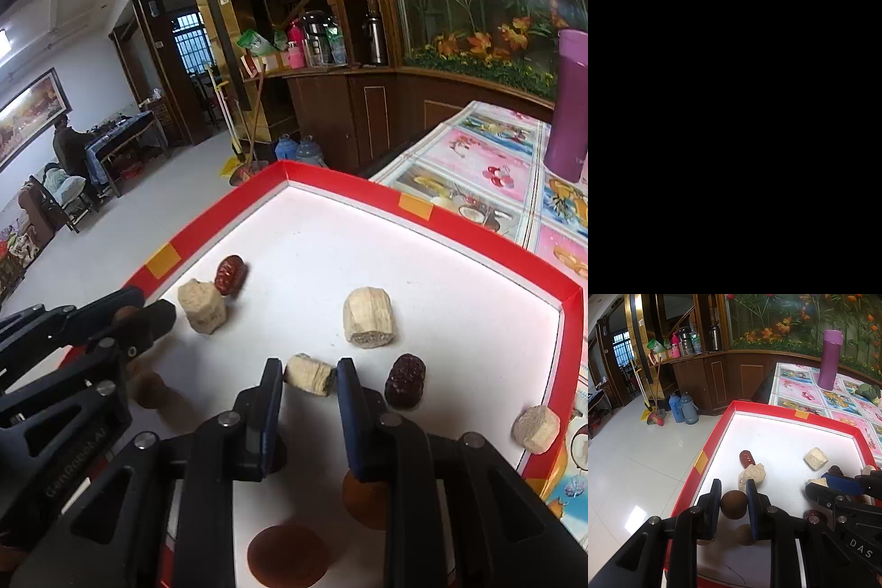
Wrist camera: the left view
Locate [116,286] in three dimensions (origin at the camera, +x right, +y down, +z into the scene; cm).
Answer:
(-119.1, -5.4, 159.5)

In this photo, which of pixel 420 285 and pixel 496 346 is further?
pixel 420 285

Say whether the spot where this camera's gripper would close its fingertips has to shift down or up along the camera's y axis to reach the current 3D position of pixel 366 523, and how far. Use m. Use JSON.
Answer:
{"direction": "down", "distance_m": 0.050}

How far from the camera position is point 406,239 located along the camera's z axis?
0.601 feet

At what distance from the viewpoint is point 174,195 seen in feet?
7.159

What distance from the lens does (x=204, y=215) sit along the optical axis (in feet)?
0.661

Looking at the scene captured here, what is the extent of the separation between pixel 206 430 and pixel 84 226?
3568mm

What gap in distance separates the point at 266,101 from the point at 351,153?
0.800m

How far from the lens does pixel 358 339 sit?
0.133 m

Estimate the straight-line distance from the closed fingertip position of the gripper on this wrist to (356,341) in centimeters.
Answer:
2.9

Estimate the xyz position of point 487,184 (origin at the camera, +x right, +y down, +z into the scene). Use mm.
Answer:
(201, -117, 222)

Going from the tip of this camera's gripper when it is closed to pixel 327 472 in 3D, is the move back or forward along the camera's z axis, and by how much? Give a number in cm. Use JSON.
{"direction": "back", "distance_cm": 2.1}

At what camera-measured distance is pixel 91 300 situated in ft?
5.204

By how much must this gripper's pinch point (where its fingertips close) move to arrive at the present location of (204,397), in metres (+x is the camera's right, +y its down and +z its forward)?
(-0.057, 0.019, 0.013)

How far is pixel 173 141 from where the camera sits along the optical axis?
322.4 cm

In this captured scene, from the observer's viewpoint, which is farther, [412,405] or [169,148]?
[169,148]

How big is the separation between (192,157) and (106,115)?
2327mm

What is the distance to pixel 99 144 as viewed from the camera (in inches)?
87.92

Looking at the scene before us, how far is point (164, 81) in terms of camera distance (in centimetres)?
237.3

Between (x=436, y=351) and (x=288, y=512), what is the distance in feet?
0.364

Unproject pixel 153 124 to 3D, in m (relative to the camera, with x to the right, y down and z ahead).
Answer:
(-1.800, -2.141, 2.717)

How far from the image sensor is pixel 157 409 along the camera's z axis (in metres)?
0.142

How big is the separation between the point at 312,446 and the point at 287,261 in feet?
0.393

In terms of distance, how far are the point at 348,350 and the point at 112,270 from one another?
209.1 cm

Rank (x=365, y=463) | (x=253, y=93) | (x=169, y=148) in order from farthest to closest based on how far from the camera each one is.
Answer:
(x=169, y=148) > (x=253, y=93) > (x=365, y=463)

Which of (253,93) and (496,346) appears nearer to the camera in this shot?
(496,346)

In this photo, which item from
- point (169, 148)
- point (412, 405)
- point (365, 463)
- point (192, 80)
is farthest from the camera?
point (169, 148)
